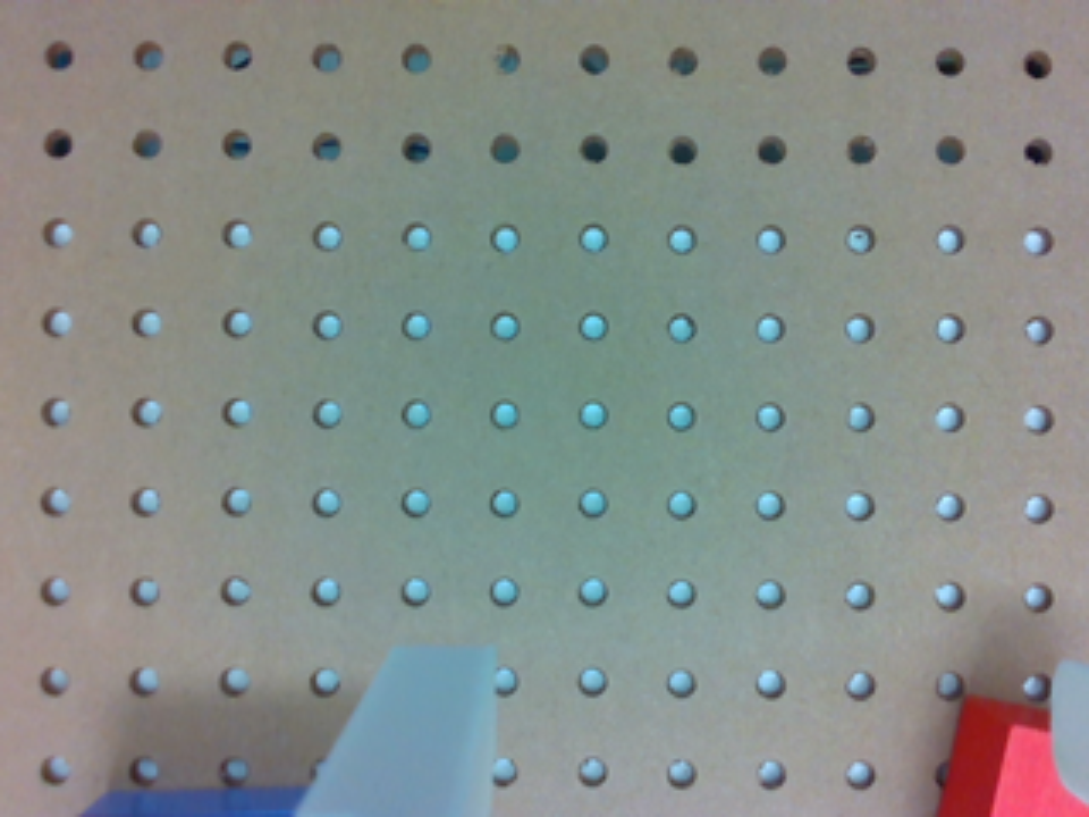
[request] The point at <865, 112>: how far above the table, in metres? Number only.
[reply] 0.000
